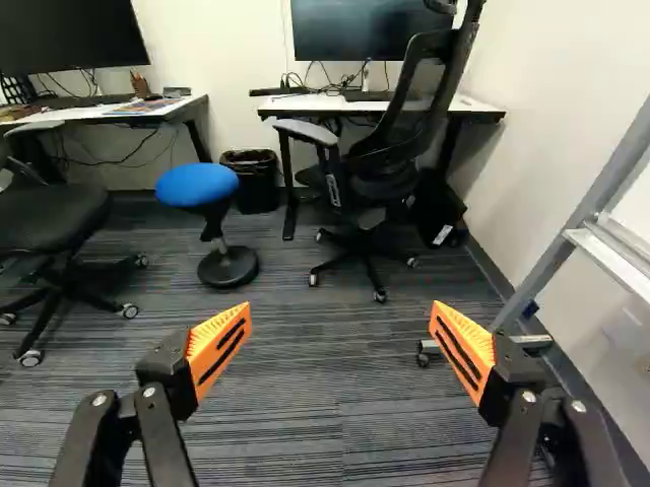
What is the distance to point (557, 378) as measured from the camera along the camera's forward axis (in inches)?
37.10

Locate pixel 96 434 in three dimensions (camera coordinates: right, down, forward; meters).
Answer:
(-0.088, 0.067, 0.085)

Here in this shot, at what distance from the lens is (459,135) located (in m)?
1.63

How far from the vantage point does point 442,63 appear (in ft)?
2.26

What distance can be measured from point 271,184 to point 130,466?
5.322 ft

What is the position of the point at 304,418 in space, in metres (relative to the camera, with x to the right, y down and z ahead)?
(-0.107, 0.584, 0.849)

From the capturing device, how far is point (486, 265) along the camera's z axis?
54.59 inches

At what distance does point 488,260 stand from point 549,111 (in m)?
0.75

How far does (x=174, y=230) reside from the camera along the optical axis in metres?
1.69

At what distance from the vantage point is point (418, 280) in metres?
1.36

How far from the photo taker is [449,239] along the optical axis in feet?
5.24

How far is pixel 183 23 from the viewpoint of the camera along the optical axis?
4.360 ft

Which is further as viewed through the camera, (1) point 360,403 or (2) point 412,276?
(2) point 412,276

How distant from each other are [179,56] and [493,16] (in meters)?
1.82

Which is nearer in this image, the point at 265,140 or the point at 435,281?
the point at 435,281

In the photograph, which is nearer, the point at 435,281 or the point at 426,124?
the point at 426,124

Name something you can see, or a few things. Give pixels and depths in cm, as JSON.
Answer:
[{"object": "caster", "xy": [425, 360], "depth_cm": 97.5}, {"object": "black chair", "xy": [391, 184], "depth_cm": 99.3}, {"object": "blue stool", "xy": [198, 188], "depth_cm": 91.8}, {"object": "bin", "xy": [254, 188], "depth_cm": 174.7}]

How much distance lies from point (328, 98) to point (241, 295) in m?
1.18
